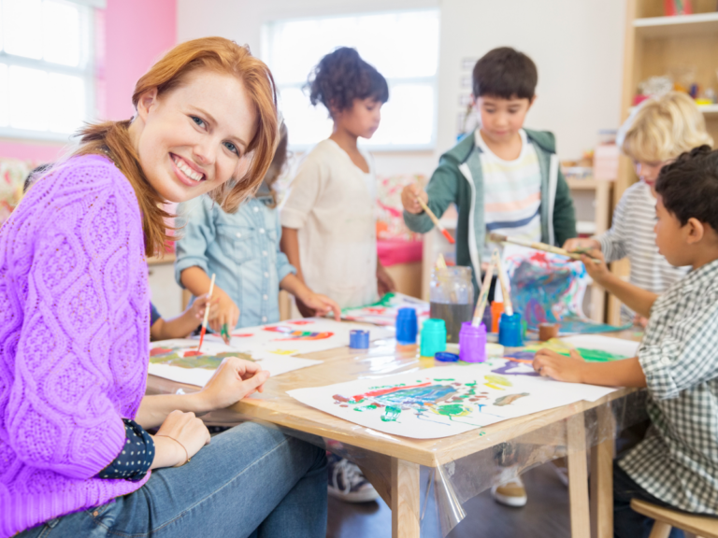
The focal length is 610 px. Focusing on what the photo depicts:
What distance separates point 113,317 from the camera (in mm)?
642

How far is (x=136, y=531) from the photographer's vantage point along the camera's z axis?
0.68 meters

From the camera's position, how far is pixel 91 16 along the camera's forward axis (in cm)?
503

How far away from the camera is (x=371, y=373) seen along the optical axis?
3.41 ft

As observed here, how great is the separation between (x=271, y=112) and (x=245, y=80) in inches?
2.3

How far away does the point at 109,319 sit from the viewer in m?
0.64

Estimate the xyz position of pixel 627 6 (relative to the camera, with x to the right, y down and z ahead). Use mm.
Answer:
(1316, -1289, 2998)

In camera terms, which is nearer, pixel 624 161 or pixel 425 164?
pixel 624 161

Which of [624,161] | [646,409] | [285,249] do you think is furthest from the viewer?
[624,161]

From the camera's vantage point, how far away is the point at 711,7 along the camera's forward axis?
3.10m

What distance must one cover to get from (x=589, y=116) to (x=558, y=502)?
111 inches

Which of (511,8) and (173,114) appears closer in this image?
(173,114)

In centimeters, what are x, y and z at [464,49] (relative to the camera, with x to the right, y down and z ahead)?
(73, -151, 422)

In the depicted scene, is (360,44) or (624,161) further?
(360,44)

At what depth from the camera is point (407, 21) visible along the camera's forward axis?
4738 millimetres

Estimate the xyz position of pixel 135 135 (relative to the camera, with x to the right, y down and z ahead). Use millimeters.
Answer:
(-291, -173, 795)

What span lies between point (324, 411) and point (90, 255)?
1.22 feet

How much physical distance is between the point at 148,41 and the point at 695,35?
432 cm

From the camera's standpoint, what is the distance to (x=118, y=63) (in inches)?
206

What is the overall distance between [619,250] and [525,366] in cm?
94

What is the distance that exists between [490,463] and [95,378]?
19.9 inches

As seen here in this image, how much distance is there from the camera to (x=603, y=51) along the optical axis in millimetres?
3822

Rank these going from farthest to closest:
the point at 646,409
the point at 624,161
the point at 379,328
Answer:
the point at 624,161 > the point at 379,328 > the point at 646,409
